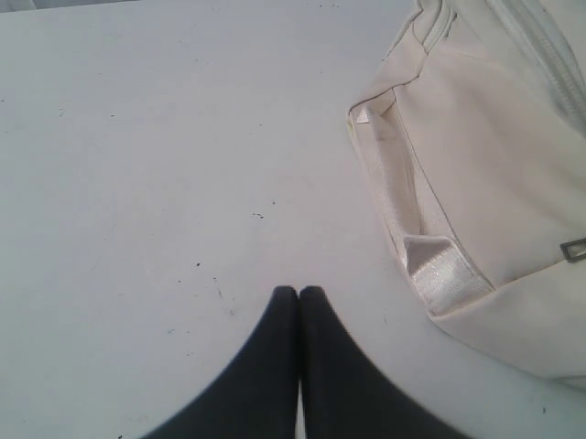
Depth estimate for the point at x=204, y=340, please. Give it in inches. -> It's 10.3 inches away.
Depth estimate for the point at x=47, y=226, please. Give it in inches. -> It's 13.4 inches away.
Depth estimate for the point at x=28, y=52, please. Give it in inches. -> It's 22.4 inches away.
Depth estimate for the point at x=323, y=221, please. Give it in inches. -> It's 12.8 inches away.
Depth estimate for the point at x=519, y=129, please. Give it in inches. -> It's 10.9 inches away.
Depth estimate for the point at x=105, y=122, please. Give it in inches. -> It's 17.5 inches away.
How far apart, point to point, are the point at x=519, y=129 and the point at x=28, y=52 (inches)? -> I get 22.4 inches.
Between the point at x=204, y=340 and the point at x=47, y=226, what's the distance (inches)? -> Looks like 6.5 inches.
